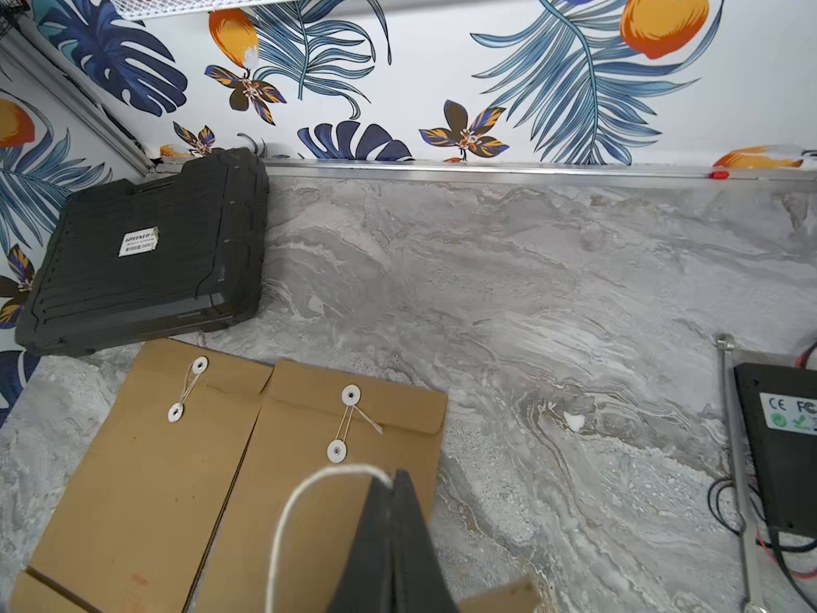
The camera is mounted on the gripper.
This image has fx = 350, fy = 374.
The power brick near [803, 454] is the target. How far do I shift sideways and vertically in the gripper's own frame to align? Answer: Right by 373 millimetres, down by 179 millimetres.
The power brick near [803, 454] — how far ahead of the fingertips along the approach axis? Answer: 166 millimetres.
